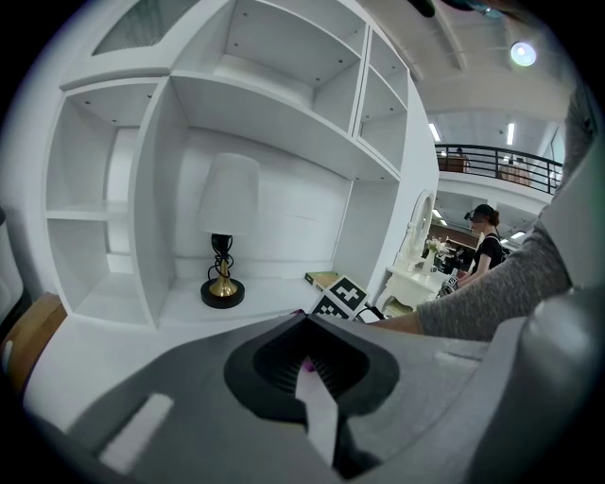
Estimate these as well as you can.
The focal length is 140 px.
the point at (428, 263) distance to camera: 1.21 m
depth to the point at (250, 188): 0.30 m
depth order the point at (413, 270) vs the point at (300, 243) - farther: the point at (413, 270)
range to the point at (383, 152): 0.48 m
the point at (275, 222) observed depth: 0.53 m
